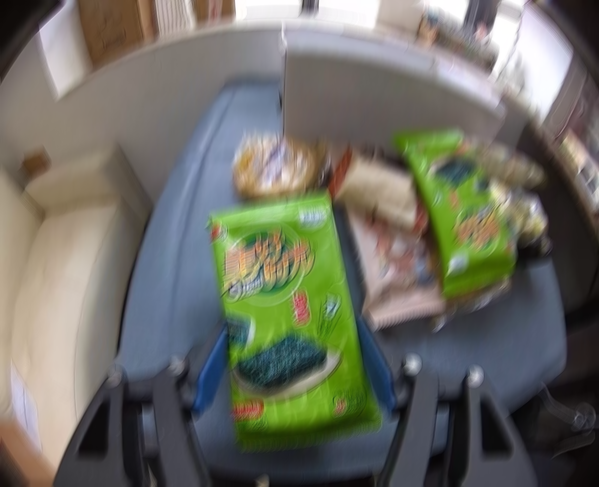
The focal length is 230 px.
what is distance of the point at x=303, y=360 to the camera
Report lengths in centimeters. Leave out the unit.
10.0
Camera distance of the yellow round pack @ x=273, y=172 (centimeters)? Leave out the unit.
20.2
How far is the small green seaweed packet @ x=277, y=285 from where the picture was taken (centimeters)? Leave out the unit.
11.1
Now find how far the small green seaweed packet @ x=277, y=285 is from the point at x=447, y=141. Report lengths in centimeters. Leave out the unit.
20.9
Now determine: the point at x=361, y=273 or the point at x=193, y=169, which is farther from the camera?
point at x=193, y=169
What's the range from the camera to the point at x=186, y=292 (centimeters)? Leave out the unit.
16.8
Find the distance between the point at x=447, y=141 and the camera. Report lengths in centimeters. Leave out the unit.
16.6
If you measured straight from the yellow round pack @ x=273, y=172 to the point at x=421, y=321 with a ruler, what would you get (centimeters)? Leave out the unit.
18.5
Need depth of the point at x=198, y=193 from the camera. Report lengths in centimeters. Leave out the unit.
21.1
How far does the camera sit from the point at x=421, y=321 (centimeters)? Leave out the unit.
16.5
